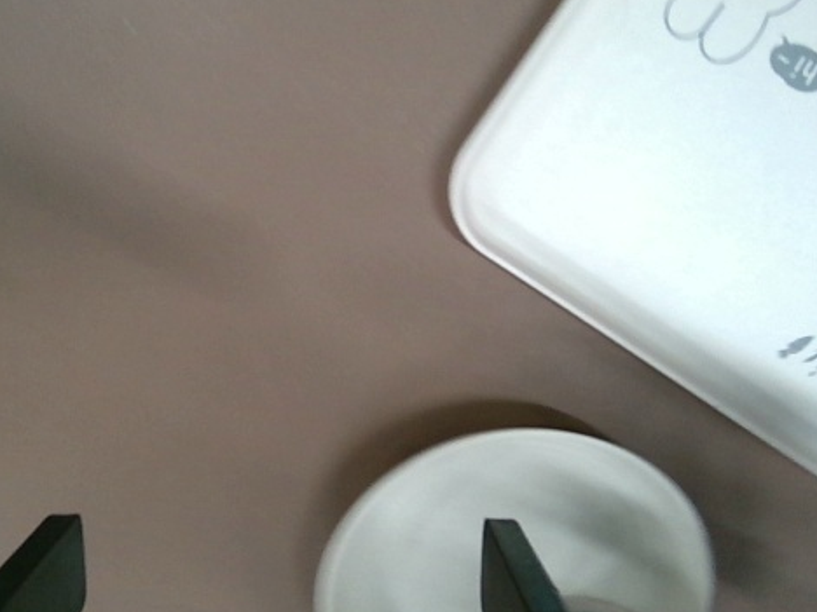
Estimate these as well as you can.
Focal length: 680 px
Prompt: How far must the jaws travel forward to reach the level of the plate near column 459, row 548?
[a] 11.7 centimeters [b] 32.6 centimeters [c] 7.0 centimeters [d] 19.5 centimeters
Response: [d] 19.5 centimeters

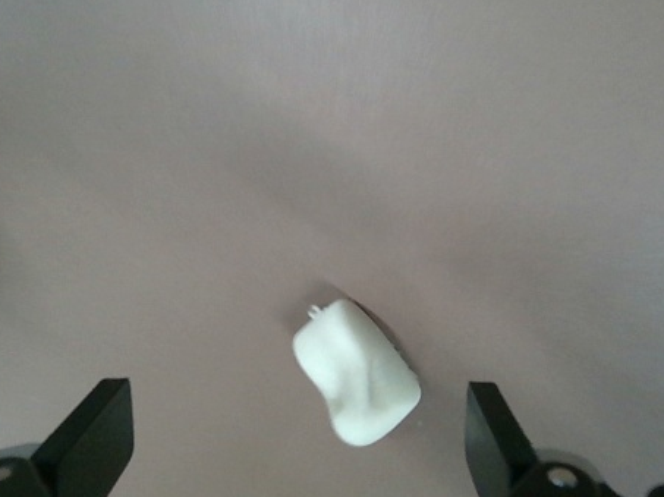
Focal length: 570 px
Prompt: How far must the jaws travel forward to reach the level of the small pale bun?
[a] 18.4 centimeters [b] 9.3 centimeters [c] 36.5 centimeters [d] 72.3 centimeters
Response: [b] 9.3 centimeters

